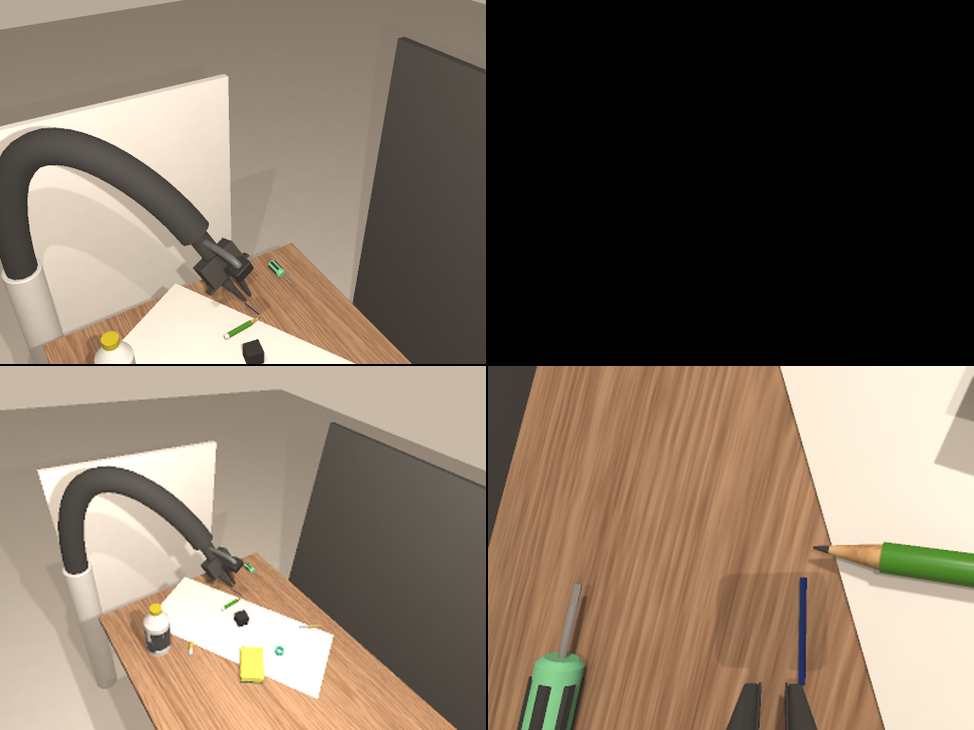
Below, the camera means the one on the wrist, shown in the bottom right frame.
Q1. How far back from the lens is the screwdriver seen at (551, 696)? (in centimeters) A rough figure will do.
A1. 19cm

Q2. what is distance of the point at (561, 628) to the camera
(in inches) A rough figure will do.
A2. 8in

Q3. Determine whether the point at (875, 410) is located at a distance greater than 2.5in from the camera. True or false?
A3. true

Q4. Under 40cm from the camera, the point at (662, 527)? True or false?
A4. true

